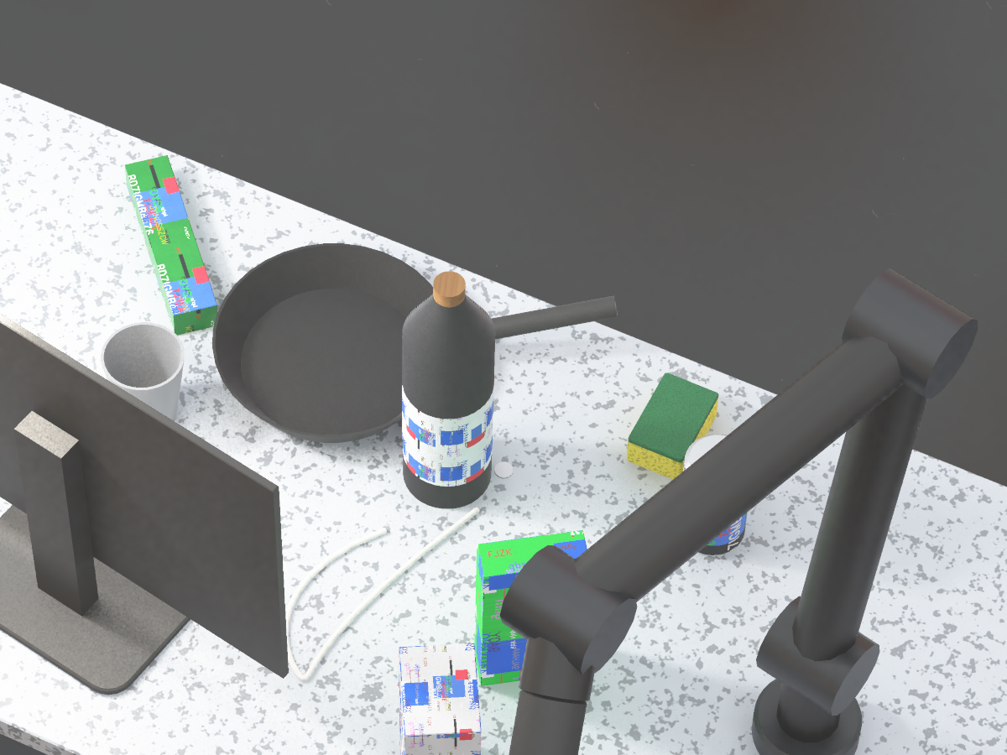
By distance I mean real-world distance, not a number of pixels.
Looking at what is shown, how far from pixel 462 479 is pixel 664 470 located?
0.206 meters

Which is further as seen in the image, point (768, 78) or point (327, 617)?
point (768, 78)

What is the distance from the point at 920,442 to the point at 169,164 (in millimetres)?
1076

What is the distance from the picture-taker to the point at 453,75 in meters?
4.918

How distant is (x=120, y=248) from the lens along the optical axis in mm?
3985

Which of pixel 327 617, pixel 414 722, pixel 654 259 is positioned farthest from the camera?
pixel 654 259

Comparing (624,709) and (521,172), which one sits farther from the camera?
(521,172)

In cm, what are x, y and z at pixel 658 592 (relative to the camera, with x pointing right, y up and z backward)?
(15.0, -20.9, -375.4)

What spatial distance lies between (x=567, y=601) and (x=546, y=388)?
2.432 ft

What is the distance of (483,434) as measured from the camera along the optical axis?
3.731 m

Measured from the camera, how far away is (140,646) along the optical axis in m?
3.696

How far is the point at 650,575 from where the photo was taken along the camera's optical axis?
125.58 inches

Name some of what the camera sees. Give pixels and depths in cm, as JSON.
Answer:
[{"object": "bottle", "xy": [447, 396], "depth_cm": 364.9}, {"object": "pan", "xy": [337, 338], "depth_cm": 391.8}]

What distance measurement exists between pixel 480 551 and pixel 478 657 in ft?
0.535

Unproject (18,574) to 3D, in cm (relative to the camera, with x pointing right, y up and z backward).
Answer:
(-47.0, -19.0, -374.1)

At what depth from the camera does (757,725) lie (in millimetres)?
3632

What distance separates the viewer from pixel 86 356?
3905 mm

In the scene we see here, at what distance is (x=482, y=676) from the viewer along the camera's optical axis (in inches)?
144.65
